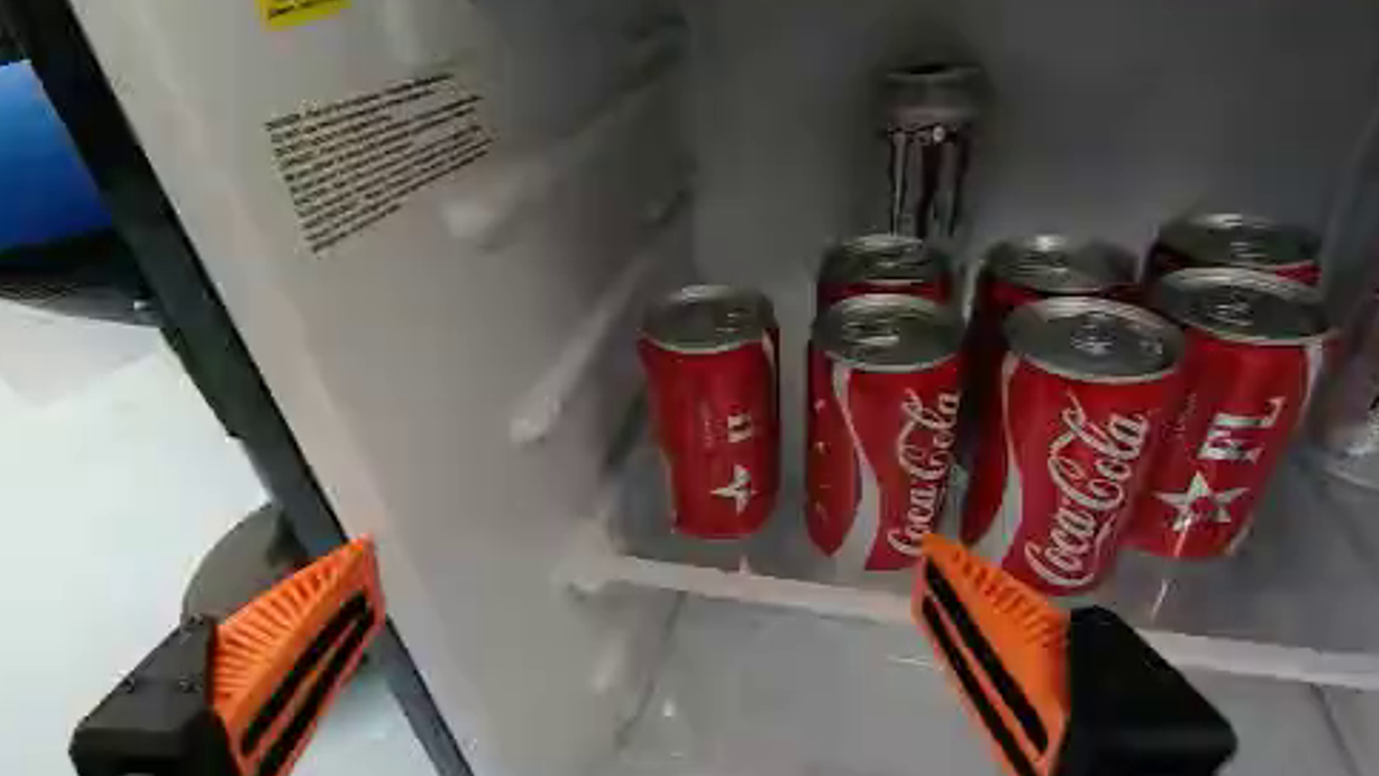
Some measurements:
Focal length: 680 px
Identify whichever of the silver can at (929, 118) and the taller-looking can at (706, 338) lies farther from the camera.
silver can

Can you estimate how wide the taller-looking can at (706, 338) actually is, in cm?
5.0

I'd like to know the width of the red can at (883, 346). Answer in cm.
5.1

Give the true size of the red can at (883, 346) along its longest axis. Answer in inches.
4.3

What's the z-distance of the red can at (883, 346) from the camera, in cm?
24.0

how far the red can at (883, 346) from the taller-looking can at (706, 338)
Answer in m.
0.064

